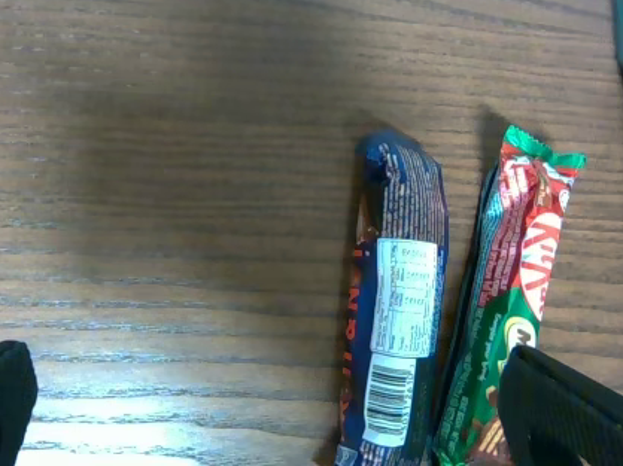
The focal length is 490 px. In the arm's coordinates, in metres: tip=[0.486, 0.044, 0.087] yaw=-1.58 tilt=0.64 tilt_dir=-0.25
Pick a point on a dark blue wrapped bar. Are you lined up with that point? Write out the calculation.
Dark blue wrapped bar: at (394, 304)
Spot straight below the gripper: (215, 324)
Error right in the image ≈ 0.061 m
Error up in the image ≈ 0.010 m
Image right, in the arm's axes = (cos(yaw), sin(yaw)) = (cos(-1.58), sin(-1.58)) = (-0.009, -1.000)
Image up, in the arm's axes = (-sin(yaw), cos(yaw)) = (1.000, -0.009)
Move = error right × image right + error up × image up = 0.061 × (-0.009, -1.000) + 0.010 × (1.000, -0.009) = (0.009, -0.061) m
Target = tip + move = (0.486, 0.044) + (0.009, -0.061) = (0.495, -0.017) m
Distance to move = √(0.009² + (-0.061)²) = 0.062 m
Lined up (within 0.02 m)? 0.062 ≥ 0.02, so no
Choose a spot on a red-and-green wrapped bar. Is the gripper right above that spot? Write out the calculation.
Red-and-green wrapped bar: at (520, 288)
Spot straight below the gripper: (215, 324)
Error right in the image ≈ 0.112 m
Error up in the image ≈ 0.016 m
Image right, in the arm's axes = (cos(yaw), sin(yaw)) = (cos(-1.58), sin(-1.58)) = (-0.009, -1.000)
Image up, in the arm's axes = (-sin(yaw), cos(yaw)) = (1.000, -0.009)
Move = error right × image right + error up × image up = 0.112 × (-0.009, -1.000) + 0.016 × (1.000, -0.009) = (0.015, -0.112) m
Target = tip + move = (0.486, 0.044) + (0.015, -0.112) = (0.501, -0.068) m
Distance to move = √(0.015² + (-0.112)²) = 0.113 m
Lined up (within 0.02 m)? 0.113 ≥ 0.02, so no
